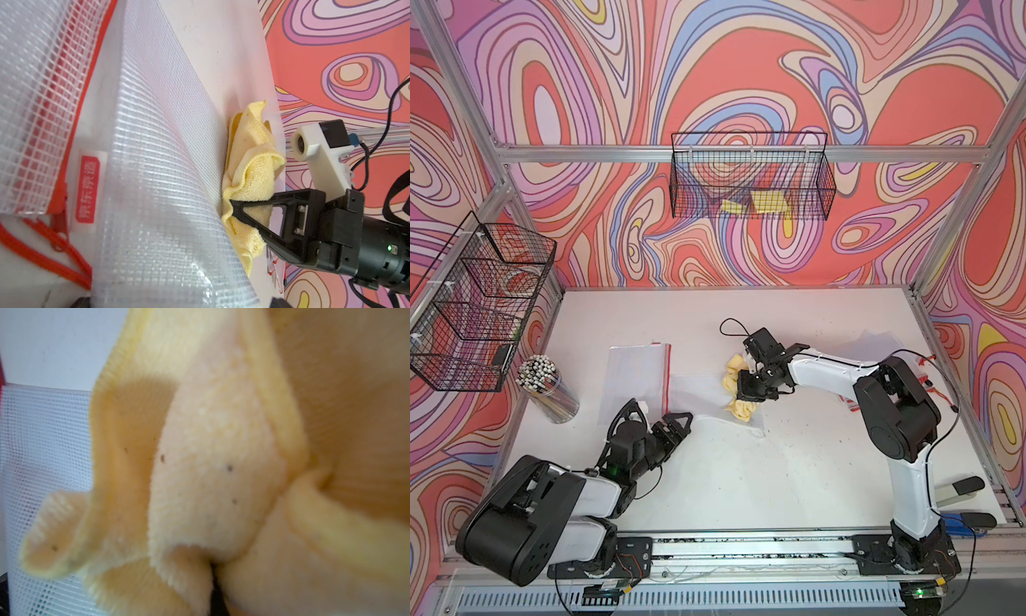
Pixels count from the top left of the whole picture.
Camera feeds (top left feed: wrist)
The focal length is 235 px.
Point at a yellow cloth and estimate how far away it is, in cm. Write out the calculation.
Location: (251, 161)
Endpoints: (222, 183), (273, 191)
Apparent size = √((273 - 222)² + (191 - 183)²) = 52 px
Actual size ≈ 5.0 cm
Distance from the camera = focal length · actual size / apparent size = 235 · 5.0 / 52 = 22.6 cm
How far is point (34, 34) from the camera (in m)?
0.080
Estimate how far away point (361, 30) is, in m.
0.502
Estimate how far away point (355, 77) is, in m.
0.608
